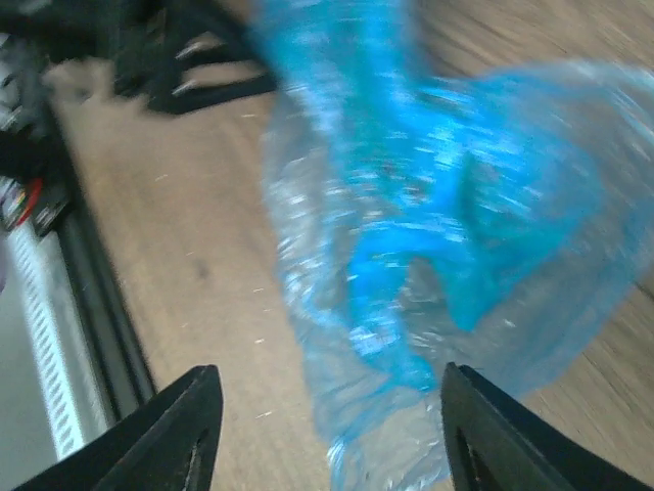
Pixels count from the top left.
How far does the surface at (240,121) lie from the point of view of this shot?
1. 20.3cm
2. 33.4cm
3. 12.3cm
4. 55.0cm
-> 2
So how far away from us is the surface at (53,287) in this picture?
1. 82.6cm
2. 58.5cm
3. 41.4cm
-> 3
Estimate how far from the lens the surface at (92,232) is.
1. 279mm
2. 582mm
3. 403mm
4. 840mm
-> 3
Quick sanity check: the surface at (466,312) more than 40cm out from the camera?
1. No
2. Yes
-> 1
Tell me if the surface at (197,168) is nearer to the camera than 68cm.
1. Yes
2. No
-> 1
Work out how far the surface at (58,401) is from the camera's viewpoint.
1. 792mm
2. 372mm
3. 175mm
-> 2
